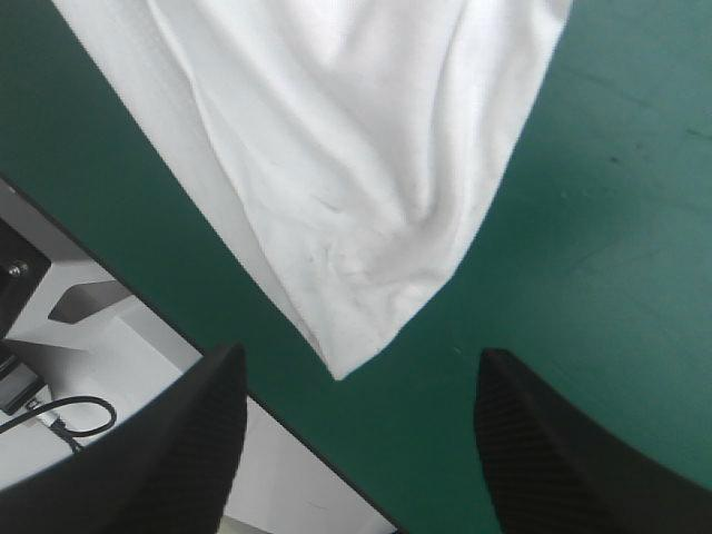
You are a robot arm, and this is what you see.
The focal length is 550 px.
the spot at pixel [428, 464] observed depth (mm)	196
estimated 3D distance, the spot at pixel [679, 334] to the spot at pixel [428, 464] (mm)	93
line length the spot at pixel [179, 426] to the spot at pixel [114, 251] (mm)	128
3D dist the spot at pixel [322, 376] to the spot at pixel [679, 106] (mm)	134
distance from camera to the spot at pixel [679, 106] (mm)	133
distance from camera to the spot at pixel [256, 305] (mm)	190
